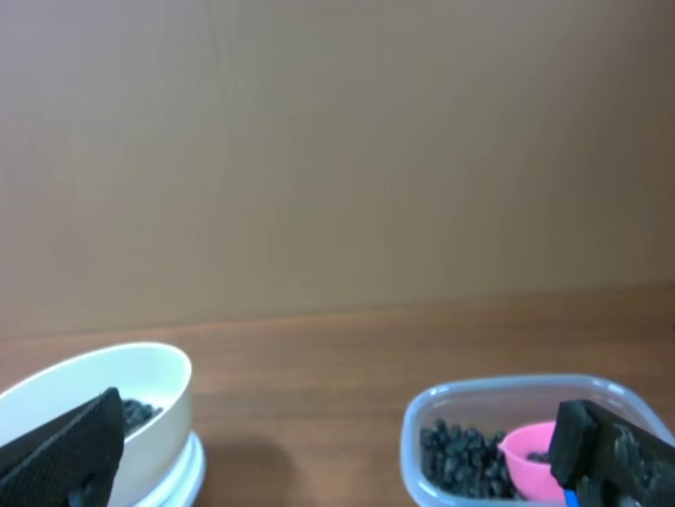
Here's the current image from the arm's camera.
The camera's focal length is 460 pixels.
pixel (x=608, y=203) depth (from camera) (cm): 57.4
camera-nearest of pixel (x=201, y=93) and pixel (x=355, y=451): pixel (x=355, y=451)
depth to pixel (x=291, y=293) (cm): 67.0
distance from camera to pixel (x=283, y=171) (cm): 61.3
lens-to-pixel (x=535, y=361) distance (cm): 48.0
